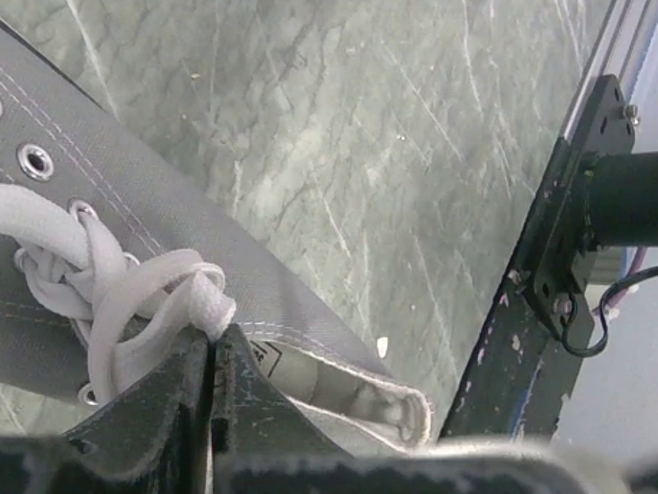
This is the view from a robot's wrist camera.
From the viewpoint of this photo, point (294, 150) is 0.26 m away.
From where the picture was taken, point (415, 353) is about 0.32 m away.
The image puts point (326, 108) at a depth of 0.27 m.
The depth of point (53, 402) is 0.18 m.
